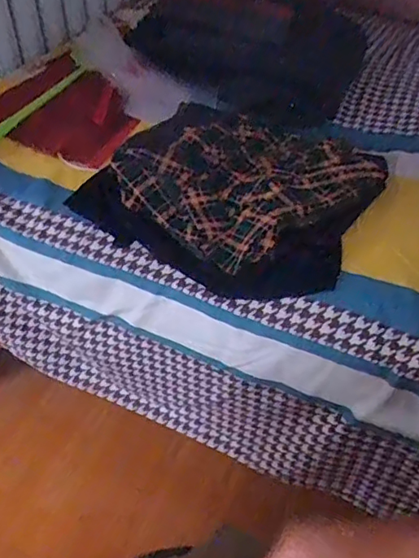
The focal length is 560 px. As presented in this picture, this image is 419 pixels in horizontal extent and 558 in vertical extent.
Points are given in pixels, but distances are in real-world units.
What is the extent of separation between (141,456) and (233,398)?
432 mm

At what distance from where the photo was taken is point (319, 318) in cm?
76.0

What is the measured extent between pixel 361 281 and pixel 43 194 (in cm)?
51.9

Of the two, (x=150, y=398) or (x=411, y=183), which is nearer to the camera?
(x=411, y=183)

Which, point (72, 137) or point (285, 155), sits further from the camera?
point (72, 137)

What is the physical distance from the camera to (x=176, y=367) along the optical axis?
0.90m

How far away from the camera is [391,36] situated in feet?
4.78

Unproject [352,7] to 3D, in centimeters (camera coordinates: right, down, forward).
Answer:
(33.3, -63.2, 128.3)

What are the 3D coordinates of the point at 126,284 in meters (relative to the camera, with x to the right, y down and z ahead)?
(-0.124, 0.008, 0.837)

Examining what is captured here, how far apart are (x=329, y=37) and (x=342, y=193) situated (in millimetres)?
880

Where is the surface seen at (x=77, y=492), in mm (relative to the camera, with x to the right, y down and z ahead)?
(-282, 456, 1207)

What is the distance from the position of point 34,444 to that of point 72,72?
77.3 centimetres

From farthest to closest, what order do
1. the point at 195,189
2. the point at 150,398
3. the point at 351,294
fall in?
the point at 150,398
the point at 195,189
the point at 351,294

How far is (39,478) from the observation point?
1210 mm

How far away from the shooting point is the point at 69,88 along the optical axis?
1020 mm

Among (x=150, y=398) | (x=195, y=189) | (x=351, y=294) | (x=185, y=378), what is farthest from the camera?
(x=150, y=398)

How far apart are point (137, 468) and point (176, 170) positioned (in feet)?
2.31

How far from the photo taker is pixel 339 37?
4.848ft

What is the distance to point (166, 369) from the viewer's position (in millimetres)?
916

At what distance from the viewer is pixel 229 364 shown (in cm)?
83.1

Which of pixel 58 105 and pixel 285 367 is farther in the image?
pixel 58 105

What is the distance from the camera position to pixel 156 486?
120.9 cm

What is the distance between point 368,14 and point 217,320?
0.98m
